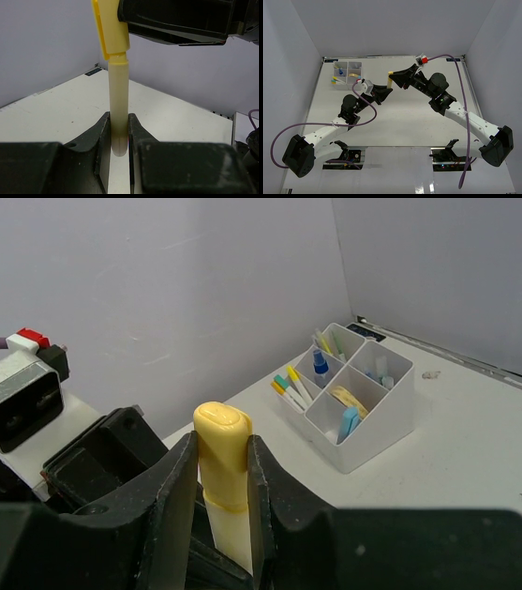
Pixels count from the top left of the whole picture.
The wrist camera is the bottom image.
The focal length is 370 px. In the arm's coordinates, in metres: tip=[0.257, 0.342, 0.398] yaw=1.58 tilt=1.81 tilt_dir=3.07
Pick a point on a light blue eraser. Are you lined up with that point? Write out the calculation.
Light blue eraser: at (348, 421)
Where the gripper would land if it went straight down: (223, 443)
Error right in the picture ≈ 0.078 m
Error up in the picture ≈ 0.281 m
Picture right, in the arm's axes = (cos(yaw), sin(yaw)) = (cos(1.58), sin(1.58)) = (-0.009, 1.000)
Picture up, in the arm's axes = (-sin(yaw), cos(yaw)) = (-1.000, -0.009)
Move = error right · picture right + error up · picture up = 0.078 · (-0.009, 1.000) + 0.281 · (-1.000, -0.009) = (-0.282, 0.075) m
Target = tip + move = (0.257, 0.342) + (-0.282, 0.075) = (-0.025, 0.417) m
Length of the move = √((-0.282)² + 0.075²) = 0.292 m
Lined up (within 0.02 m)? 0.292 ≥ 0.02, so no
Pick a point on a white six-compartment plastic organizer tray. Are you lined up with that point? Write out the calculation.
White six-compartment plastic organizer tray: at (377, 421)
Where the gripper would land if it went straight down: (223, 443)
Error right in the picture ≈ 0.118 m
Error up in the picture ≈ 0.300 m
Picture right, in the arm's axes = (cos(yaw), sin(yaw)) = (cos(1.58), sin(1.58)) = (-0.009, 1.000)
Picture up, in the arm's axes = (-sin(yaw), cos(yaw)) = (-1.000, -0.009)
Move = error right · picture right + error up · picture up = 0.118 · (-0.009, 1.000) + 0.300 · (-1.000, -0.009) = (-0.301, 0.115) m
Target = tip + move = (0.257, 0.342) + (-0.301, 0.115) = (-0.044, 0.457) m
Length of the move = √((-0.301)² + 0.115²) = 0.322 m
Lined up (within 0.02 m)? 0.322 ≥ 0.02, so no
